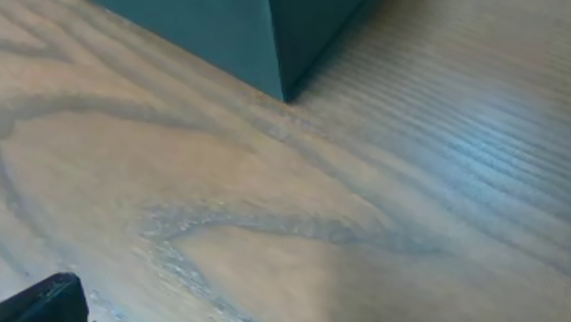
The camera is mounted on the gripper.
the point at 335,233 distance from lens:
20.2cm
the point at 264,52 distance from lens:
20.4cm
the point at 81,143 distance from lens:
23.1cm
the point at 25,151 distance from lens:
23.2cm
the point at 337,133 distance from lens:
22.3cm
the point at 401,62 distance from lens:
23.7cm
distance from camera to the point at 437,228:
19.9cm
estimated 3D distance, the point at 81,143 to the point at 337,133:
10.9cm
